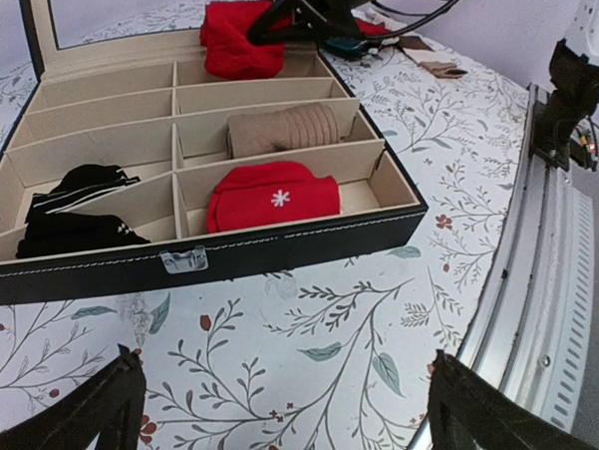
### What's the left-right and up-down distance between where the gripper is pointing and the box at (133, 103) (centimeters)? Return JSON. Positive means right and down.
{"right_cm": -14.4, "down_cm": -5.0}

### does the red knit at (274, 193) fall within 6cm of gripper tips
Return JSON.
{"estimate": false}

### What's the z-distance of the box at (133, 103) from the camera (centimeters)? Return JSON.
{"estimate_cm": 29.2}

